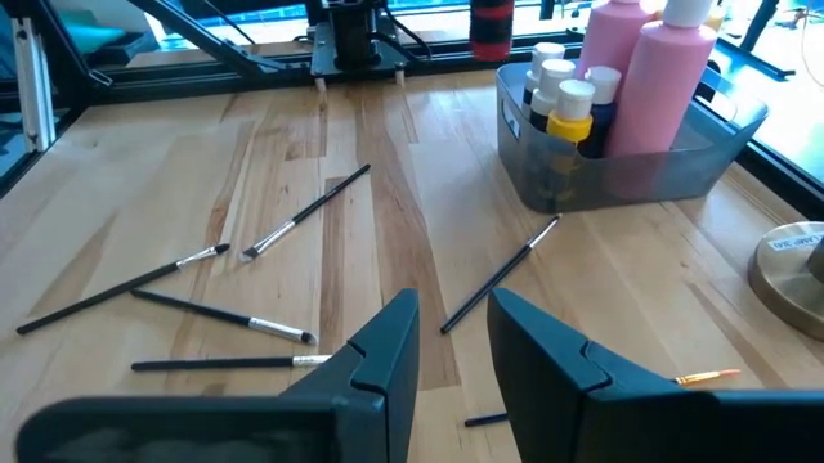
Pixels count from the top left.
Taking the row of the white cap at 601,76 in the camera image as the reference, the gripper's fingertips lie below it.
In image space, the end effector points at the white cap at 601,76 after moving up.
